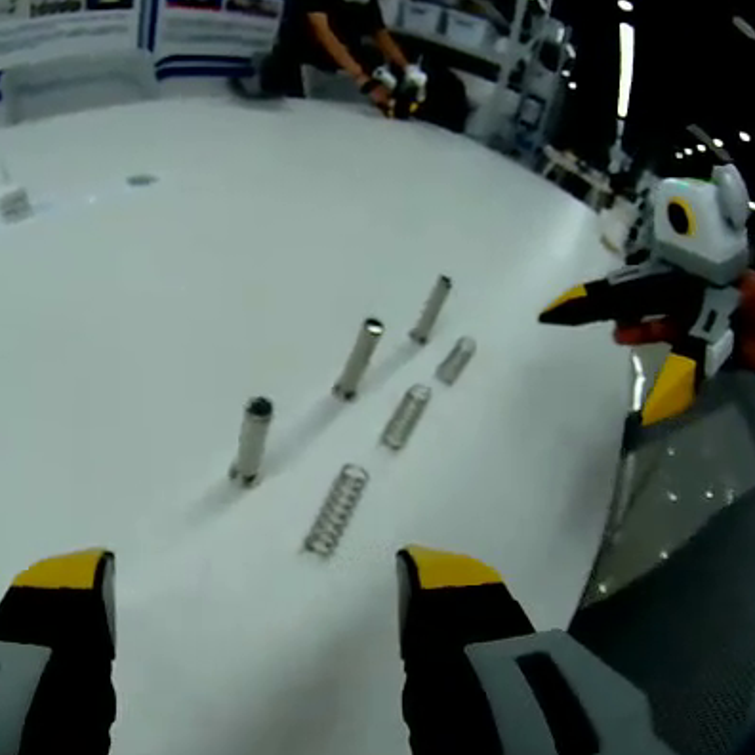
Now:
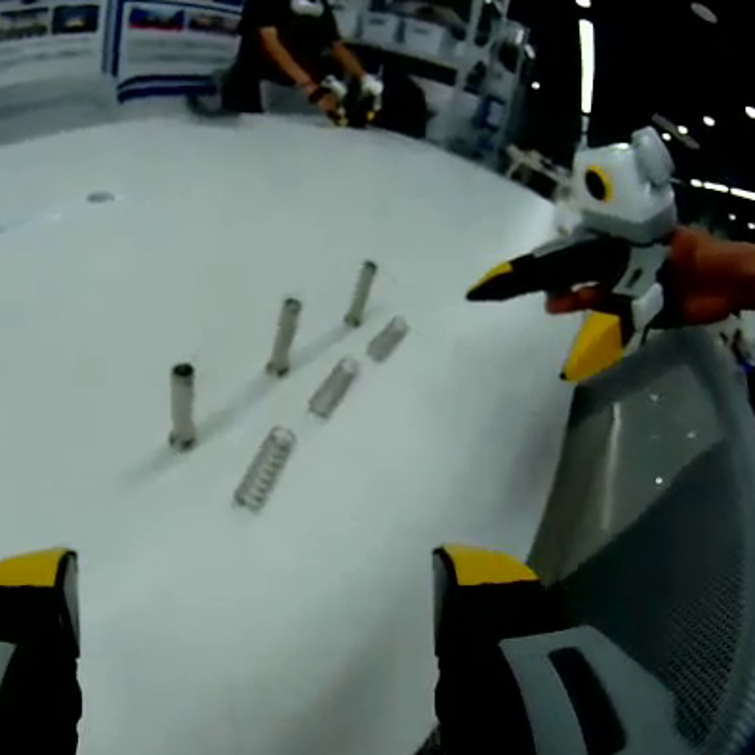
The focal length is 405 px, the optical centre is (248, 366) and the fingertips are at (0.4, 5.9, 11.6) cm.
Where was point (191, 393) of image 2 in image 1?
[265, 431]
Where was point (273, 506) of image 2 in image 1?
[344, 552]
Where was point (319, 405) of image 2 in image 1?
[392, 436]
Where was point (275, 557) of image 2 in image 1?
[345, 610]
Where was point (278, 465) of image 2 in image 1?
[349, 507]
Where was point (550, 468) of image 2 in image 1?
[602, 506]
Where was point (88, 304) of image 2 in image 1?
[132, 303]
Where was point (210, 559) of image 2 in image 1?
[277, 613]
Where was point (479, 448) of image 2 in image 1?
[544, 487]
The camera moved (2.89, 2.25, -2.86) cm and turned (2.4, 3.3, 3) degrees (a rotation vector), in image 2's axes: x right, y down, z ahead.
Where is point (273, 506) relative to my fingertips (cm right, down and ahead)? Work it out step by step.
In image 1: (344, 552)
Lens distortion: too large to triangulate
Estimated depth ≈ 21.0 cm
Right of the camera ≈ 1.3 cm
Down from the camera ≈ 7.6 cm
Offset = (right, down, depth) − fingertips = (1.3, 7.6, 21.0) − (0.4, 5.9, 11.6) = (0.9, 1.7, 9.4) cm
Would the fingertips close on that exact spot? no
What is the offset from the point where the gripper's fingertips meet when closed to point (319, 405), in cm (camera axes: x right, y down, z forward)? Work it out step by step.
In image 1: (392, 436)
Lens distortion: too large to triangulate
Estimated depth ≈ 26.0 cm
Right of the camera = (x − centre x) × depth ÷ focal length = (319 − 248) × 26.0 ÷ 405 = 4.6 cm
Down from the camera = (y − centre y) × depth ÷ focal length = (405 − 366) × 26.0 ÷ 405 = 2.5 cm
Offset = (right, down, depth) − fingertips = (4.6, 2.5, 26.0) − (0.4, 5.9, 11.6) = (4.2, -3.4, 14.4) cm
Would the fingertips close on that exact spot? no
